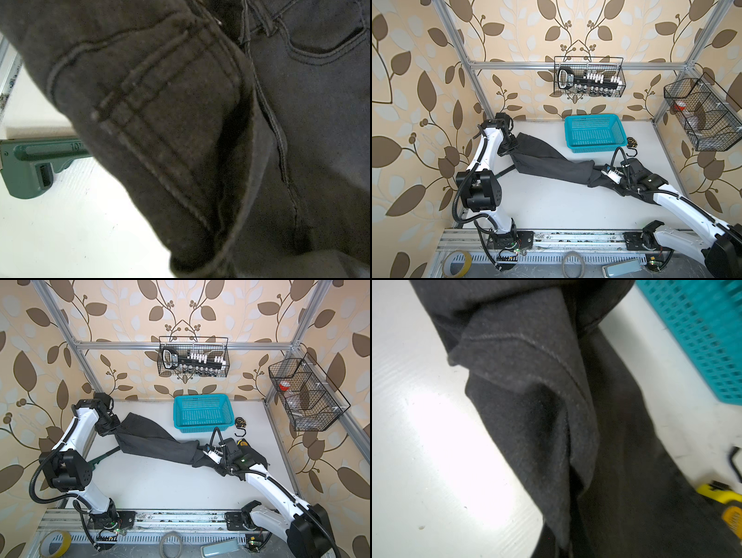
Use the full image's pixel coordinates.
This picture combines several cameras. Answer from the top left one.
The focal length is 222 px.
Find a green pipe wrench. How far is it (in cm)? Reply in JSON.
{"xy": [34, 165], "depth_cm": 22.9}
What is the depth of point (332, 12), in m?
0.214
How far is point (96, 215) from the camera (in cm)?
26.6
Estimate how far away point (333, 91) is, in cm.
23.2
